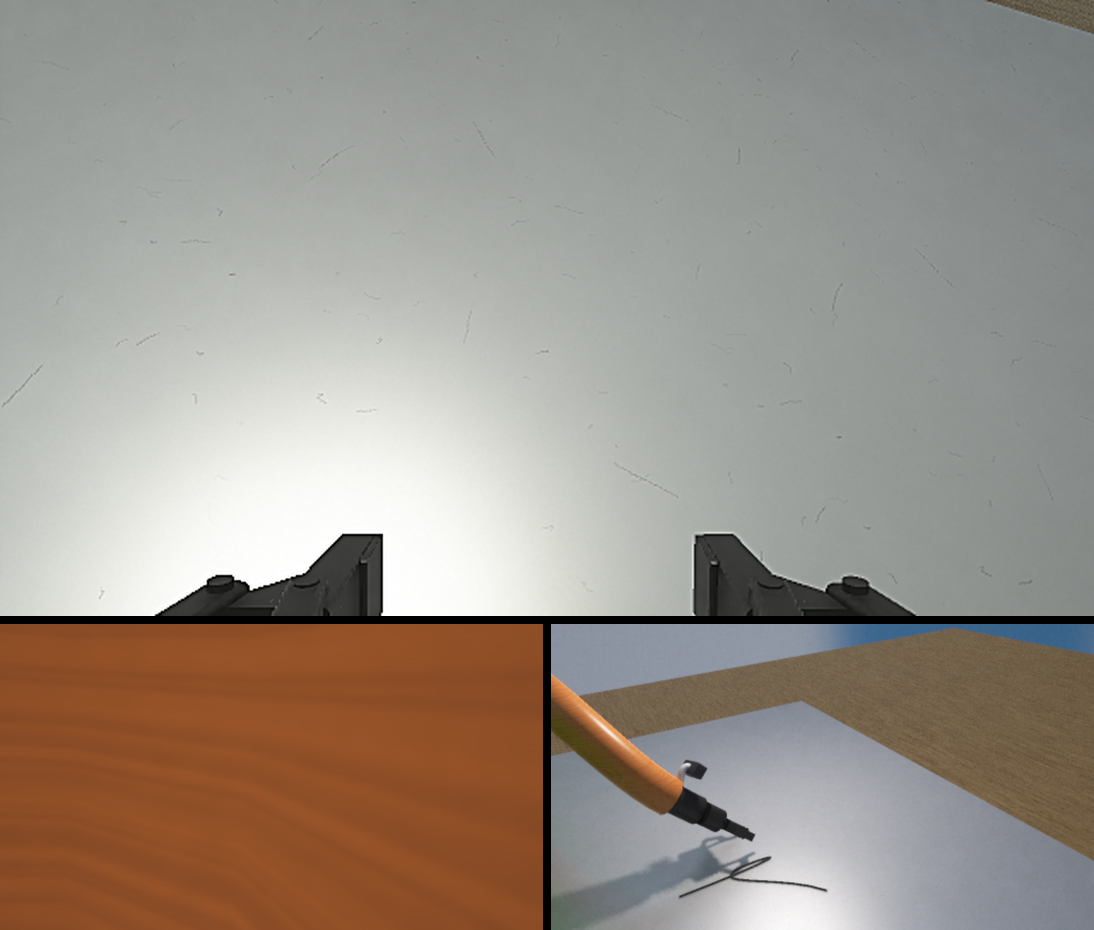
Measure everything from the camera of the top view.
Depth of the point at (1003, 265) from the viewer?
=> Roughly 12.6in.
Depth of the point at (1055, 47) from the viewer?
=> Roughly 20.7in.
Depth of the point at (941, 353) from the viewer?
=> Roughly 10.7in.
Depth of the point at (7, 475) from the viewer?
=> Roughly 6.6in.
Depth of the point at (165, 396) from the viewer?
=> Roughly 7.5in.
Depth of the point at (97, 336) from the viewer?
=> Roughly 7.8in.
